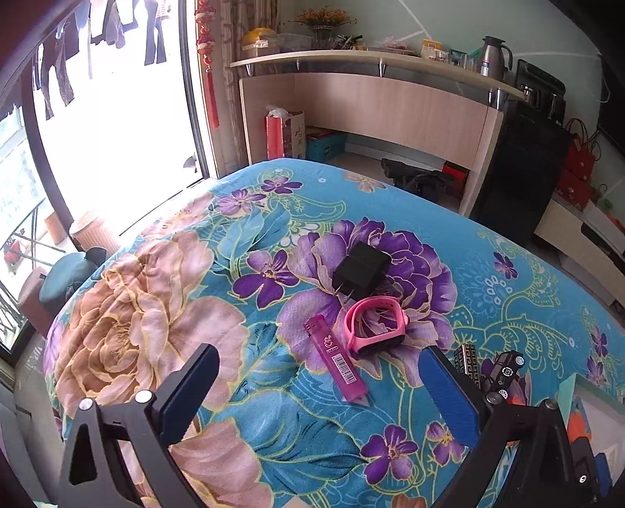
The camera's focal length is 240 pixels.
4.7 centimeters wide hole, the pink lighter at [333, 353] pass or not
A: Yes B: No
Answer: A
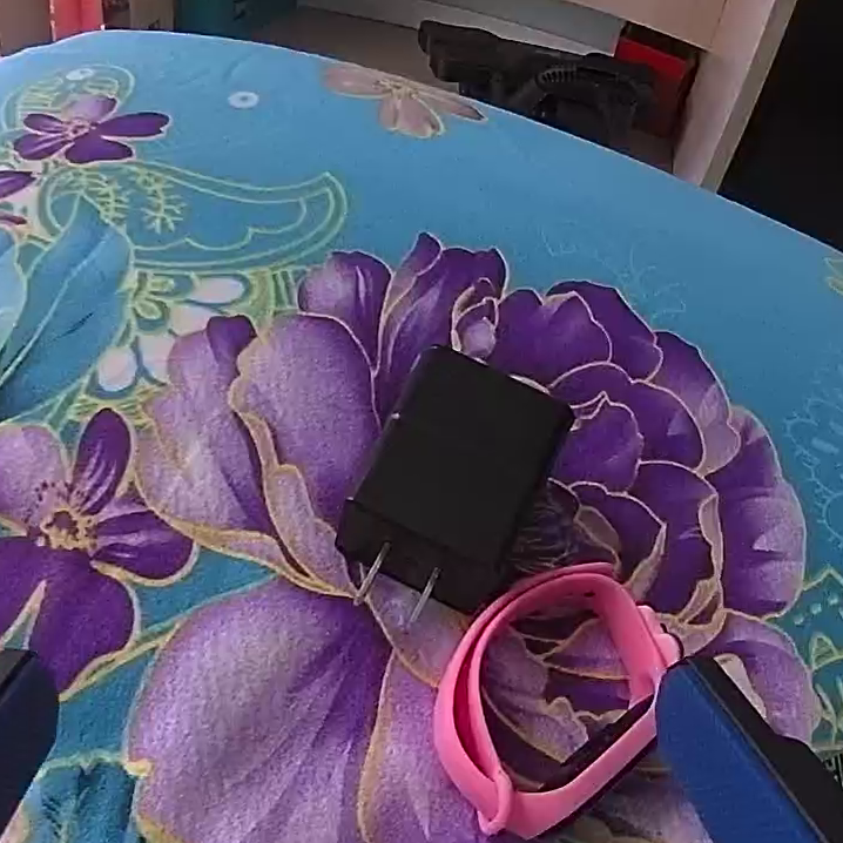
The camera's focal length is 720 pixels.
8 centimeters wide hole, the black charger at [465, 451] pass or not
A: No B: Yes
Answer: B
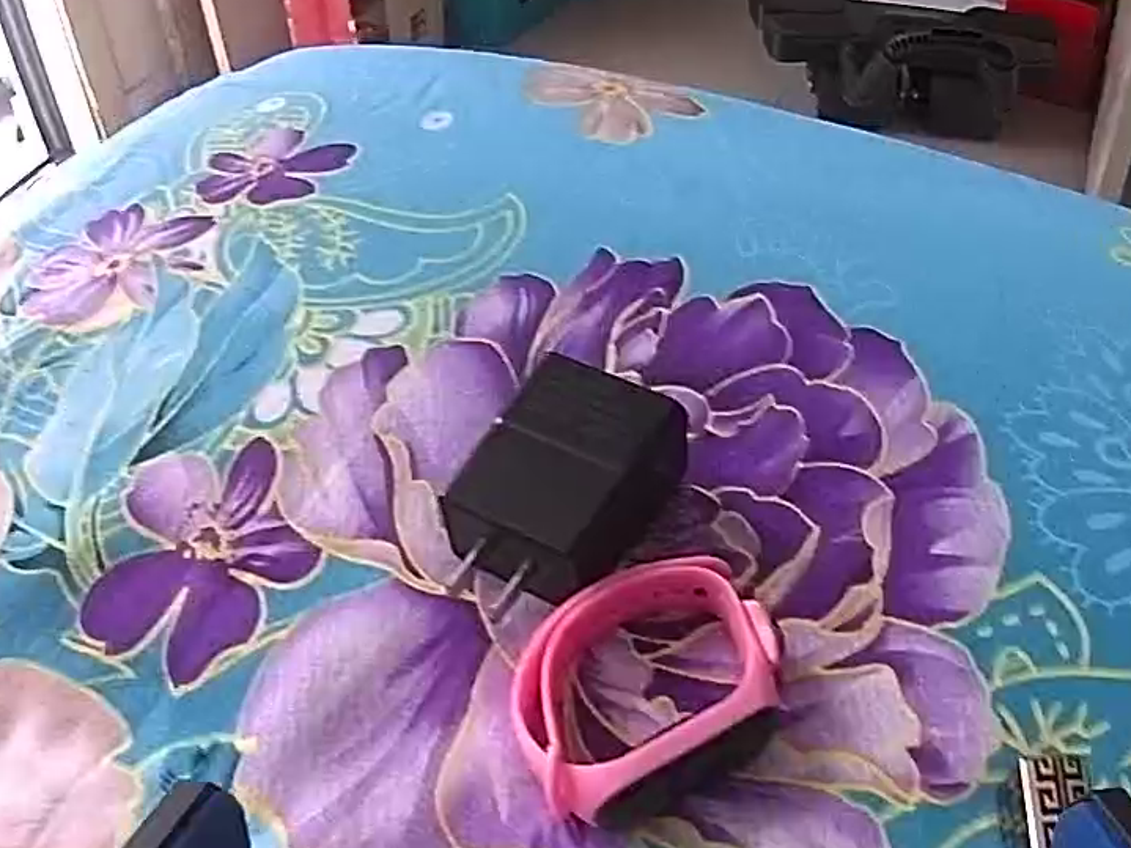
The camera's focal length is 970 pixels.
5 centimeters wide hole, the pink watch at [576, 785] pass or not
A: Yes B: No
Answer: B
